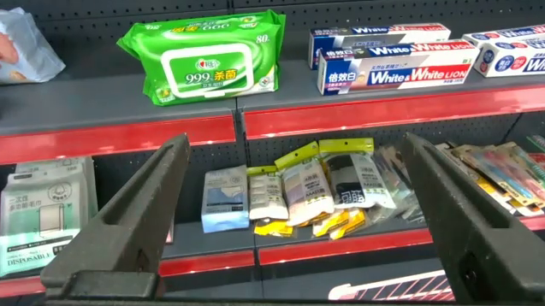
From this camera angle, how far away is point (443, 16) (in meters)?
0.677

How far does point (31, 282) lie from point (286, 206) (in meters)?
0.633

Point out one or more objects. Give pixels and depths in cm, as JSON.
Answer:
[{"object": "green wipes pack", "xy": [204, 55], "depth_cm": 36.9}]

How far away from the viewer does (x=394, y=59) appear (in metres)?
0.423

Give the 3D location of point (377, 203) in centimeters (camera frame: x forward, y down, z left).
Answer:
(76.3, 13.7, -28.8)

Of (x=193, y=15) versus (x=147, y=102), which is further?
(x=193, y=15)

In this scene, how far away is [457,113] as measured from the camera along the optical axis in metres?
0.469

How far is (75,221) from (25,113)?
0.384 meters

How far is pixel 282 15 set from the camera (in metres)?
0.396

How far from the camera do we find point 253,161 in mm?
904

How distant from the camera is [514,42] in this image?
0.458 metres

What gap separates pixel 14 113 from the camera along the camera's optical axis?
1.366ft

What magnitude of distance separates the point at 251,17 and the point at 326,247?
636mm

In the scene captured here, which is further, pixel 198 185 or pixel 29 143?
pixel 198 185

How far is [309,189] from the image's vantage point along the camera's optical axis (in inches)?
31.36

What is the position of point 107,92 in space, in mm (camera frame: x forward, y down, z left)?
(456, -99, 270)

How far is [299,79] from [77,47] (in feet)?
1.576

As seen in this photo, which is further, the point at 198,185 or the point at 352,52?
the point at 198,185
